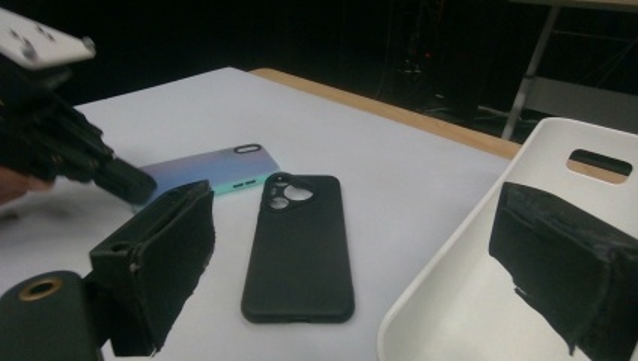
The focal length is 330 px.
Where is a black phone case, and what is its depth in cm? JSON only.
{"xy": [301, 248], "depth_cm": 26.0}
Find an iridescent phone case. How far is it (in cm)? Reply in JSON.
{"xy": [214, 166], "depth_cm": 37.0}
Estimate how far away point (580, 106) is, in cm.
138.7
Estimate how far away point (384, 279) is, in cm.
25.0
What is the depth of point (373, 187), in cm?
34.7
